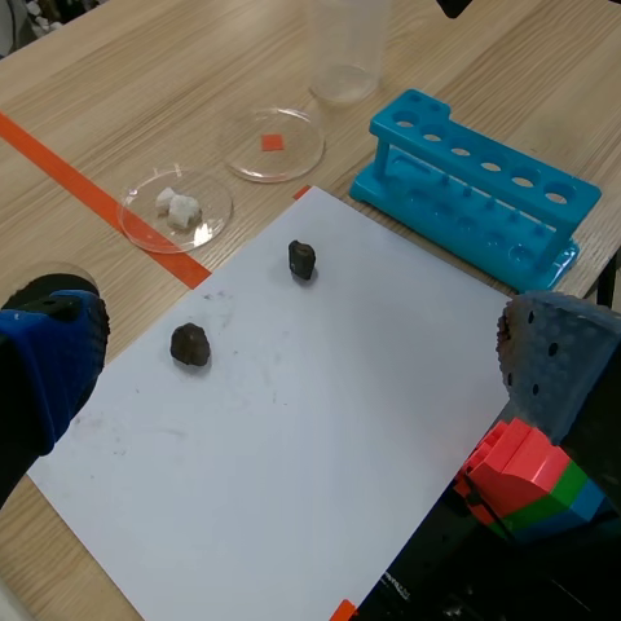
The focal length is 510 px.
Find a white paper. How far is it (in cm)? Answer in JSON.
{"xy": [295, 440], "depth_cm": 30.7}
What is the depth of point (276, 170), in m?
0.433
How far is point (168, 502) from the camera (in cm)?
29.1
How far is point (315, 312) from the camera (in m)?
0.354
